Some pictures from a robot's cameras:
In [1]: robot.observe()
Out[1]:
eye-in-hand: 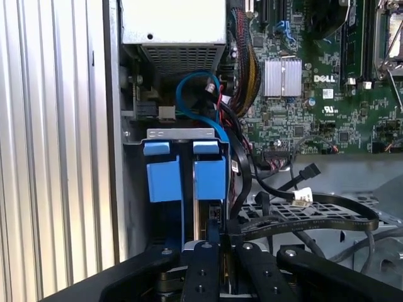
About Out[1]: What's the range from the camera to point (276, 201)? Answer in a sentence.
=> The estimated depth of point (276, 201) from the camera is 29.6 centimeters.
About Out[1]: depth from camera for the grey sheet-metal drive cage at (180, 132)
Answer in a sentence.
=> The grey sheet-metal drive cage at (180, 132) appears at a camera distance of 16.1 centimeters.
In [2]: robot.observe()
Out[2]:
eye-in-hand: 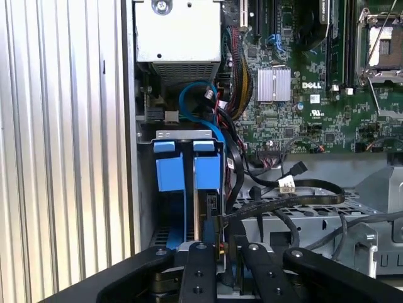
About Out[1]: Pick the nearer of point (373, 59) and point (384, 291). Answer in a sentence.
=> When point (373, 59) and point (384, 291) are compared by distance to the camera, the closer is point (384, 291).
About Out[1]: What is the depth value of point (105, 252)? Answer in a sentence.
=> Point (105, 252) lies at roughly 32.2 centimeters from the camera.
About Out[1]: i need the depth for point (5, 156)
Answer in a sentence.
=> The distance from the camera to point (5, 156) is 30.5 centimeters.
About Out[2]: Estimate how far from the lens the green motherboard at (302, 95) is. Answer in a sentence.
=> The depth of the green motherboard at (302, 95) is 33.3 centimeters.
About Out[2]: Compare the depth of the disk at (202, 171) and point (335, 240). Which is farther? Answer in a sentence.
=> Seen from the camera, of the disk at (202, 171) and point (335, 240) the further one is point (335, 240).
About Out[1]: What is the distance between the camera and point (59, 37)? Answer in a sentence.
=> Point (59, 37) appears at a camera distance of 29.9 centimeters.
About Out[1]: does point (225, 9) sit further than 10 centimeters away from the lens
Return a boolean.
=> True
